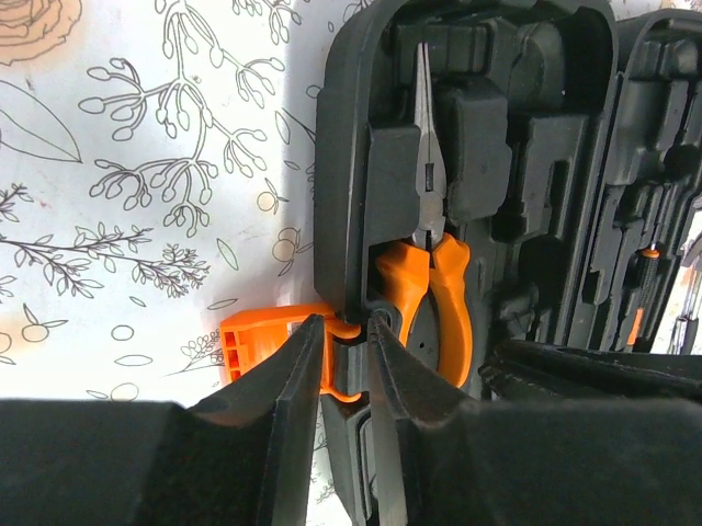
Where along the depth axis is point column 112, row 272, counting from the camera in cm?

12.9 cm

What's the camera depth reading for the orange latch at column 258, row 345 in cm?

15.4 cm

Point column 333, row 247 or the case at column 527, row 164: which one is farther away from the camera?

The case at column 527, row 164

How long would a straight line from point column 501, row 364 to the pliers at column 433, row 285 be in cm?

4.2 cm

